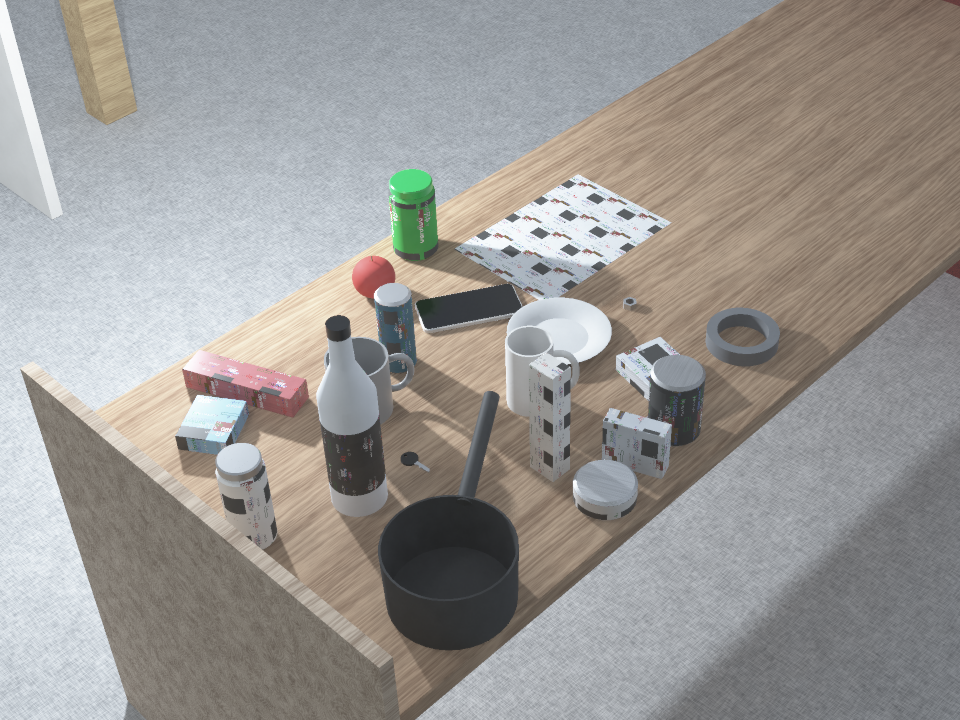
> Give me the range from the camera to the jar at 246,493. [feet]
5.9 ft
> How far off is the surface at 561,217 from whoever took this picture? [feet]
7.9 ft
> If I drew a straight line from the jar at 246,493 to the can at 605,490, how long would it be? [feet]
1.5 ft
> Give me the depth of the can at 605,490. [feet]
6.2 ft
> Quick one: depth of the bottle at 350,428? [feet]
5.9 ft
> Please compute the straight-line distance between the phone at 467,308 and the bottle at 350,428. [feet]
1.5 ft
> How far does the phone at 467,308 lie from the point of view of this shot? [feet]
7.3 ft
